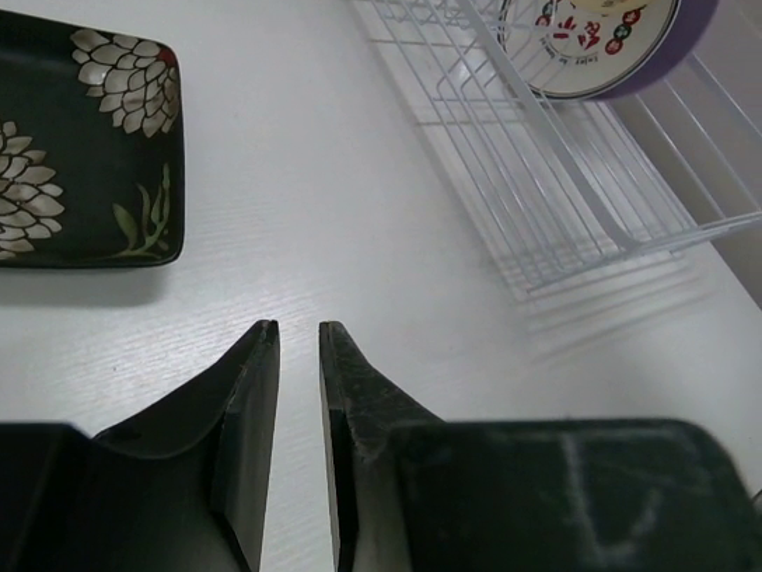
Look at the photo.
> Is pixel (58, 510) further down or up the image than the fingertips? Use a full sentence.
Pixel (58, 510) is further down in the image.
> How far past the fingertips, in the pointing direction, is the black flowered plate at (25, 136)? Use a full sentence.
In the gripper's forward direction, the gap from the tips to the black flowered plate at (25, 136) measures 19.7 centimeters.
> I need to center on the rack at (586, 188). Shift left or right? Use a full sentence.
Measured against the claw, the rack at (586, 188) lies right.
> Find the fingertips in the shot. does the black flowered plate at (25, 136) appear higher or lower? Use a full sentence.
In the shot, the black flowered plate at (25, 136) appears higher than the fingertips.
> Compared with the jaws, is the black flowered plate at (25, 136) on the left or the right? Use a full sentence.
Relative to the end effector, the black flowered plate at (25, 136) falls on the left.
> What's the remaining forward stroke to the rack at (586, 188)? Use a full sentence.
The forward distance from the fingertips along the gripper's axis to the rack at (586, 188) is 19.0 centimeters.
